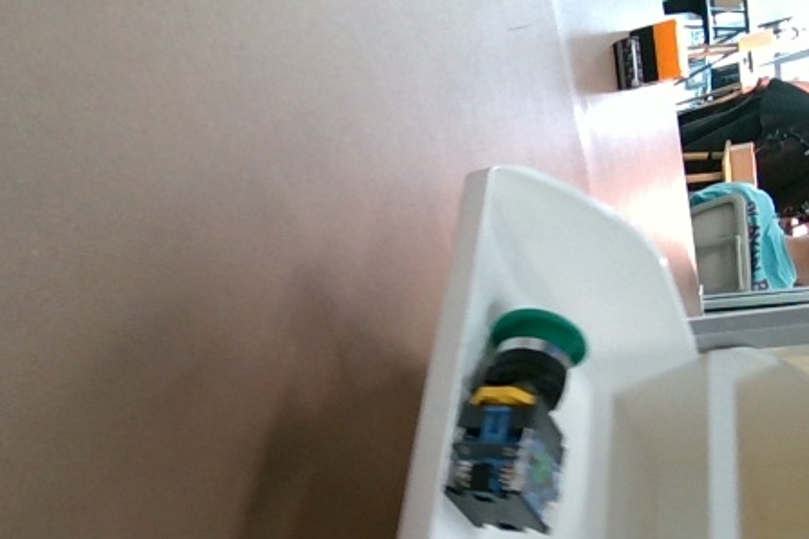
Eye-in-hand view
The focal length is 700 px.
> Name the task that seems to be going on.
Handling parts in a bin
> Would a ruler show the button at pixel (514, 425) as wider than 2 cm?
yes
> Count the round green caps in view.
One
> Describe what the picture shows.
A green-topped push-button switch with a black body and a yellow piece lies in a white bin on a brownish tabletop, with chairs and an orange-and-black box in the background.
